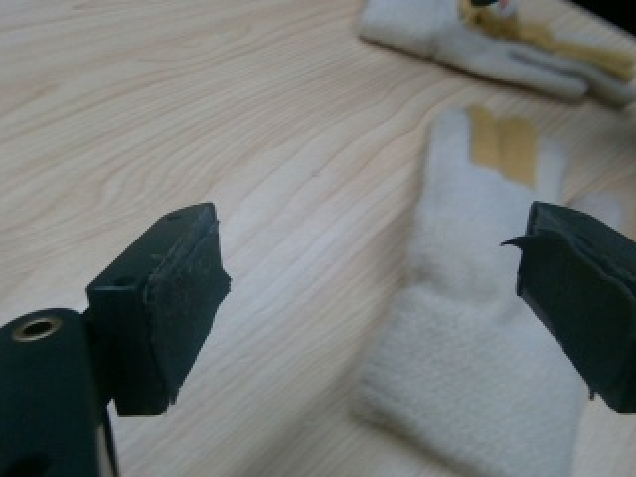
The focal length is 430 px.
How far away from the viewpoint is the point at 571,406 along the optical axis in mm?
155

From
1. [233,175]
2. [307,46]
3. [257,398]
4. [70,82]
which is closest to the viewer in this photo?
[257,398]

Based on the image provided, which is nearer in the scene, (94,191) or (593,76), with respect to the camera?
(94,191)

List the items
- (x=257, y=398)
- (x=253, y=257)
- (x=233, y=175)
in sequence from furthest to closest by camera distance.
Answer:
1. (x=233, y=175)
2. (x=253, y=257)
3. (x=257, y=398)

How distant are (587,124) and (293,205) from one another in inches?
8.12

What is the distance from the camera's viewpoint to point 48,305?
15.5 centimetres

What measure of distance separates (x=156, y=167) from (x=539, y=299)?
16.6cm

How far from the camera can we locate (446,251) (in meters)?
0.167

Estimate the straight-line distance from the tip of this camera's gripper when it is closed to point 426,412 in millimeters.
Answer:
62

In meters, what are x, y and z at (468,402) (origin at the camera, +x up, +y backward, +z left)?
(-0.057, -0.147, -0.053)

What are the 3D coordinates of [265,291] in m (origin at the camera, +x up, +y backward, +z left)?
(-0.020, -0.167, 0.020)

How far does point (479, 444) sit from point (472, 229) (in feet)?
0.268

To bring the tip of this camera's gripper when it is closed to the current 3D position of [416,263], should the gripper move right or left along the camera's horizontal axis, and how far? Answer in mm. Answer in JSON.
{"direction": "right", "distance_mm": 22}

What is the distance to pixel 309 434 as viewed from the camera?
0.459 ft

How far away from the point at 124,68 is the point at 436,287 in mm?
200

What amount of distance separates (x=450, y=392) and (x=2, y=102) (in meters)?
0.233

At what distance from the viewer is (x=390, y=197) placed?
0.205 meters

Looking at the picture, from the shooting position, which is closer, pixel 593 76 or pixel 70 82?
pixel 70 82

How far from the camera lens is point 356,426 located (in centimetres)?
14.4

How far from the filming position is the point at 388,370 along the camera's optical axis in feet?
0.464

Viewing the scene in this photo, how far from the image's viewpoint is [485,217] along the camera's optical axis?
18.3 centimetres

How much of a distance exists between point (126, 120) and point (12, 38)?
0.290 ft

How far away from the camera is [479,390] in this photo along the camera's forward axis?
0.493ft

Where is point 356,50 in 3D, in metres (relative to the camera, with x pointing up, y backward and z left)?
(0.124, -0.281, -0.026)

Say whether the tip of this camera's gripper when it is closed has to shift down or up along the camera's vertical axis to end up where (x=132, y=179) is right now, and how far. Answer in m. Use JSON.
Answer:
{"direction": "up", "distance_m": 0.032}

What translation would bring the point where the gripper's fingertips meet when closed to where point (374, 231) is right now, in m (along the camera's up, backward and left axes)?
(0.010, -0.079, -0.009)

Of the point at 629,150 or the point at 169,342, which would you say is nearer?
the point at 169,342
